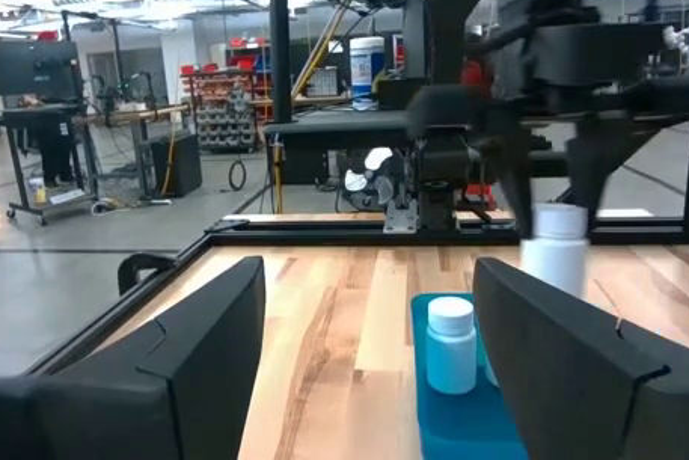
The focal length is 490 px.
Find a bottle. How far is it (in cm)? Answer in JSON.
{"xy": [451, 332], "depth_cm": 37.6}
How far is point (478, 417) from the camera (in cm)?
35.9
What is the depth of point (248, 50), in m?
4.814
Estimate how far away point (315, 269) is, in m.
0.636
